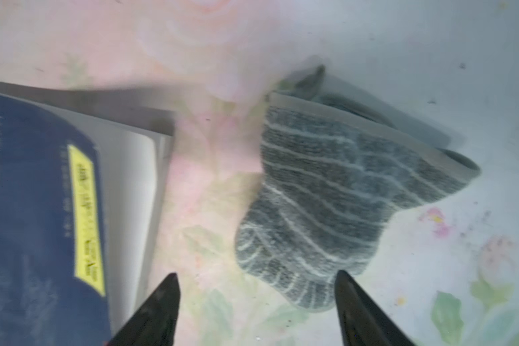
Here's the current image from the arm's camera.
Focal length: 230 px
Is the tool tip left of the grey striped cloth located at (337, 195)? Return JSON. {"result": true}
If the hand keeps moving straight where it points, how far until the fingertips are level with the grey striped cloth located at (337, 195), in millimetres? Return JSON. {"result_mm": 39}
